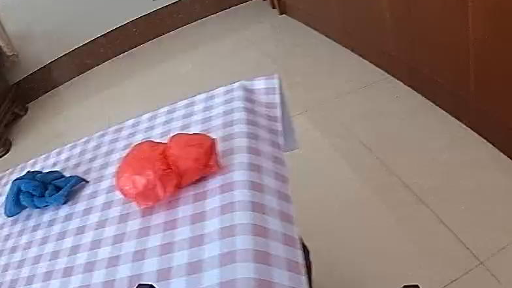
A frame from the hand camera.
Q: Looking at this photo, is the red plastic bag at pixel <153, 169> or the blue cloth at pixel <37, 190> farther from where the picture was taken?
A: blue cloth
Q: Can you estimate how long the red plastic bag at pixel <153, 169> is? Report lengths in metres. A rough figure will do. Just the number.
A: 0.11
